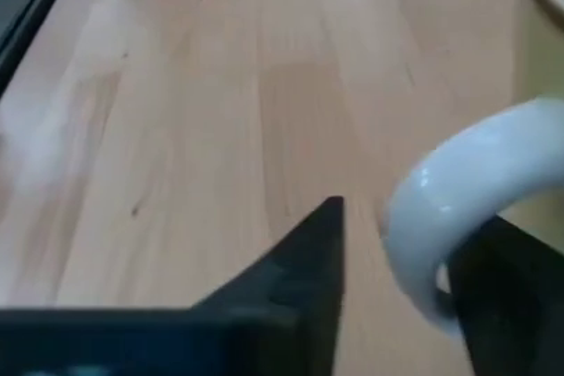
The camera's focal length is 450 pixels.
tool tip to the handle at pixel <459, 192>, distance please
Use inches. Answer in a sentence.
Right now, the handle at pixel <459, 192> is 1.5 in from the gripper tips.
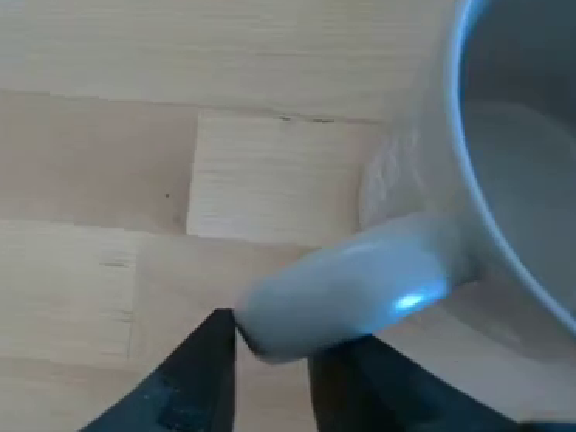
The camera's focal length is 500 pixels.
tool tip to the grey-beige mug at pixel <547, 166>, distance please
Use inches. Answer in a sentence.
Right now, the grey-beige mug at pixel <547, 166> is 5.0 in from the gripper tips.
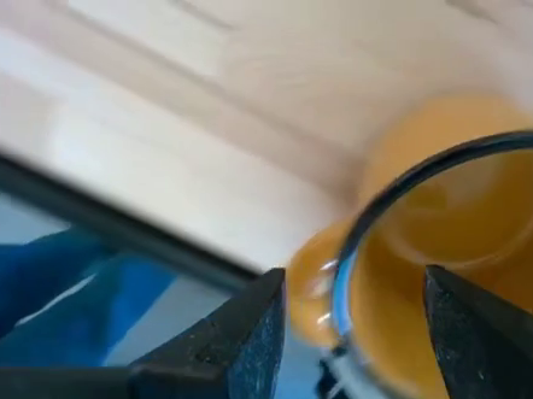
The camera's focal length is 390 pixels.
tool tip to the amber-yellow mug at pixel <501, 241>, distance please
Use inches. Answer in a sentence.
Right now, the amber-yellow mug at pixel <501, 241> is 4.7 in from the gripper tips.
